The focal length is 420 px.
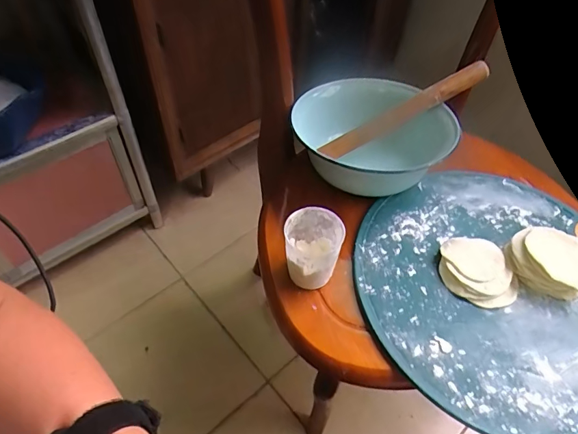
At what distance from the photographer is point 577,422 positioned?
388mm

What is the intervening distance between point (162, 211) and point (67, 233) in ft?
0.859

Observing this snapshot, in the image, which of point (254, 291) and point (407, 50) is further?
point (407, 50)

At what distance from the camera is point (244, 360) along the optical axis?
0.851 metres

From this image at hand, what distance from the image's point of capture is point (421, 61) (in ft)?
4.496

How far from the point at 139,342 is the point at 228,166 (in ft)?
1.579

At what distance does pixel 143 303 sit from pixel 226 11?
24.21 inches

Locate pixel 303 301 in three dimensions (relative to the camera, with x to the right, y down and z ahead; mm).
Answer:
(16, 94, 468)

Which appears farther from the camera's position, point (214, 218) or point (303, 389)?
point (214, 218)

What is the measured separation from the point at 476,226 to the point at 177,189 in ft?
2.532

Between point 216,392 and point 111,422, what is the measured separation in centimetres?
62.1

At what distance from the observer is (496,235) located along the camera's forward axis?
529mm

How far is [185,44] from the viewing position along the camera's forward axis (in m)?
0.842

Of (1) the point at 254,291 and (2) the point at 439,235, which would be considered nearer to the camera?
(2) the point at 439,235

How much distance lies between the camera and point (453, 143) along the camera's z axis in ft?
1.706

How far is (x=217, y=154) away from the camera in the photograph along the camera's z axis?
38.99 inches

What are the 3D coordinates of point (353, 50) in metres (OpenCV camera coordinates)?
(0.146, -0.379, 0.960)

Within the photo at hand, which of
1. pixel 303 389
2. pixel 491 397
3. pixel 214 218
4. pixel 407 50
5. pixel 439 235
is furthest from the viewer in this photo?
pixel 407 50

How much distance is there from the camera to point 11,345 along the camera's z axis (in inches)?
9.84

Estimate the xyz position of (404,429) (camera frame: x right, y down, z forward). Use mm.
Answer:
(215, 395, 786)

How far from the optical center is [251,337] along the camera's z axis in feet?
2.910

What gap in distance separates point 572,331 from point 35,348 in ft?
1.619

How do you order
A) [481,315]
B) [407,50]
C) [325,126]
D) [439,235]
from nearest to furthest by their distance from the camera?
[481,315] < [439,235] < [325,126] < [407,50]
